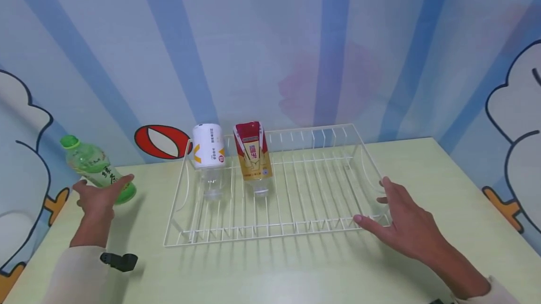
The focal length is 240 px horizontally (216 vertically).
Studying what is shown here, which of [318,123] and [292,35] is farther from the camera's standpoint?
[318,123]

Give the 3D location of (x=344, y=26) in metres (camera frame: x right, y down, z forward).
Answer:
(0.134, -0.252, 0.449)

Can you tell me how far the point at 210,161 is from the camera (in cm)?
50.6

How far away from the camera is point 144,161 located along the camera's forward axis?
2.211 feet

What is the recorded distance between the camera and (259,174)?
50.6 cm

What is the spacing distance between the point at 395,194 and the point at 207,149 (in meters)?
0.366

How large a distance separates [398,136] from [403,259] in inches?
14.75

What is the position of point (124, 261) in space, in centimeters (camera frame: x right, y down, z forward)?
(-25.9, 21.4, 42.3)

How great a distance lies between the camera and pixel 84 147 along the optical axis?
0.509 m

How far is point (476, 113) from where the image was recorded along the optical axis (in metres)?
0.550

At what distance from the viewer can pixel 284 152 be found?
0.610 meters

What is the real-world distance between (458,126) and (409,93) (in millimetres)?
159

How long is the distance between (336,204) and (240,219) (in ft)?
0.724

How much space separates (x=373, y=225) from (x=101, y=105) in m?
0.597

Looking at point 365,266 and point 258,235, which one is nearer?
point 365,266

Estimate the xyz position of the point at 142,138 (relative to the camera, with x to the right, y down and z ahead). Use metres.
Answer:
(-0.323, -0.038, 0.607)

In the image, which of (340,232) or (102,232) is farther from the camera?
(340,232)

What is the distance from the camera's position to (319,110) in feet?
1.931

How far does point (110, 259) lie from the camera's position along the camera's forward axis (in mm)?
395

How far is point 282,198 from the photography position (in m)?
0.569

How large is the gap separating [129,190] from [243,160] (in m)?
0.320
